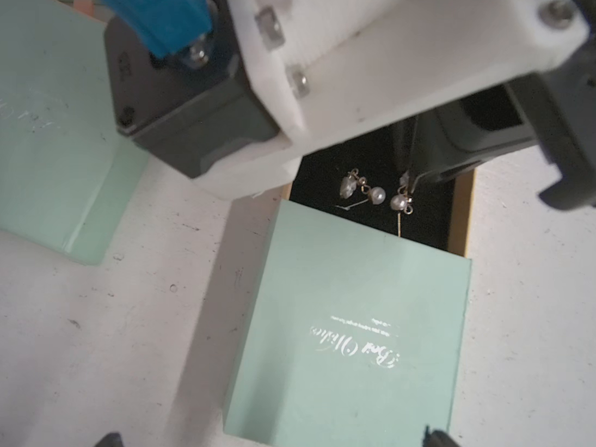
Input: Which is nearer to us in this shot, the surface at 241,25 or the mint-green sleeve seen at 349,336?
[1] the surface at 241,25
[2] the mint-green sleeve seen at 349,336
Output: 1
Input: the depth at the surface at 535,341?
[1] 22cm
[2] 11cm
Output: 1
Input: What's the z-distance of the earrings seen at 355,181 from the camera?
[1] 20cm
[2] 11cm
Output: 1
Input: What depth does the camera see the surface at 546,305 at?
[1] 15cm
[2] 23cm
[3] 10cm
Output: 2
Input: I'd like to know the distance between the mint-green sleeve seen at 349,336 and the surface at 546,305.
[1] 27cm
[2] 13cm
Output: 2
